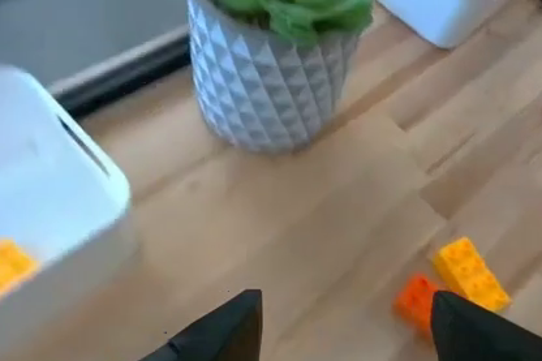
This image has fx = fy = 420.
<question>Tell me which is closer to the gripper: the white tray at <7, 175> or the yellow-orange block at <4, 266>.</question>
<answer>yellow-orange block</answer>
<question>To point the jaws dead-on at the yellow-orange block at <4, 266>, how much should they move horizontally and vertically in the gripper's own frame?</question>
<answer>left: 21.5 cm; down: 5.6 cm</answer>
